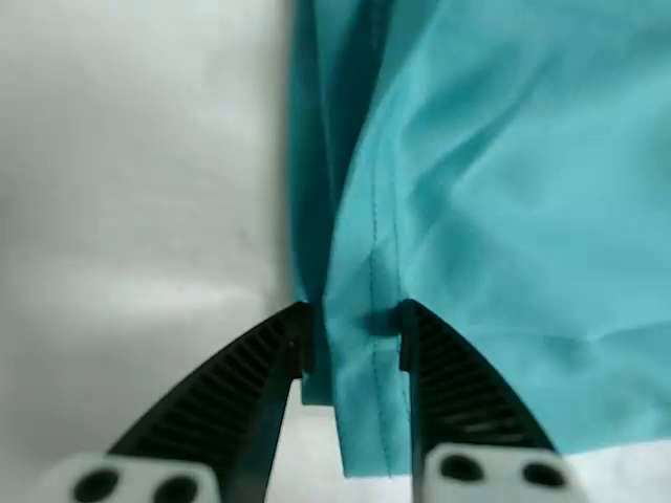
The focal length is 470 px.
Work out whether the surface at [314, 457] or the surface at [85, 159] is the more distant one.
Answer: The surface at [314, 457].
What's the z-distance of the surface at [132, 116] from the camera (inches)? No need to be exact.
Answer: 4 inches.
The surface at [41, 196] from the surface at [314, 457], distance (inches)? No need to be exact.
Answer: 5 inches.
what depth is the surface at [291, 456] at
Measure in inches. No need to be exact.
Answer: 7 inches.
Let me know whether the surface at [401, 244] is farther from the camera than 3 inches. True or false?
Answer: True.
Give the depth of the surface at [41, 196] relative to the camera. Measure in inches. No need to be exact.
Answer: 4 inches.
